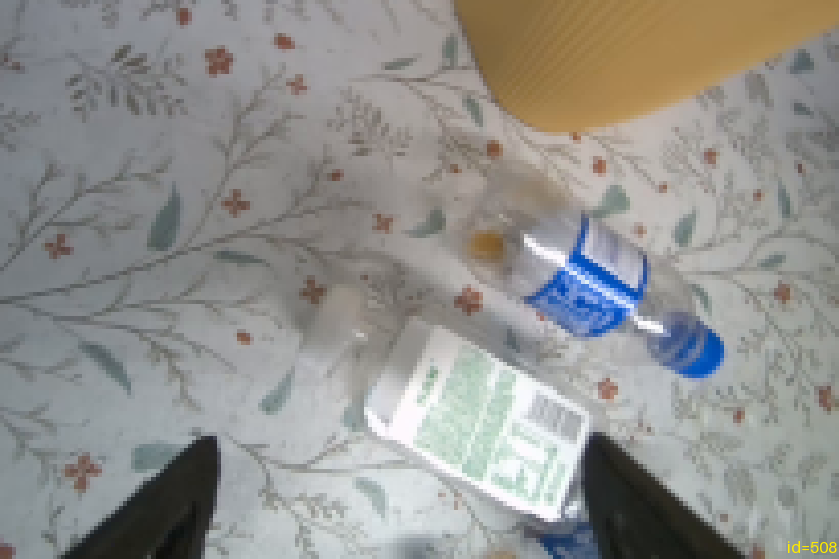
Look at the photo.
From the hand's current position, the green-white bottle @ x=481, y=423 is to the right.
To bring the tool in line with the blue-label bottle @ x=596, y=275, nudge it right.
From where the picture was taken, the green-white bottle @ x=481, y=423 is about 175 mm away.
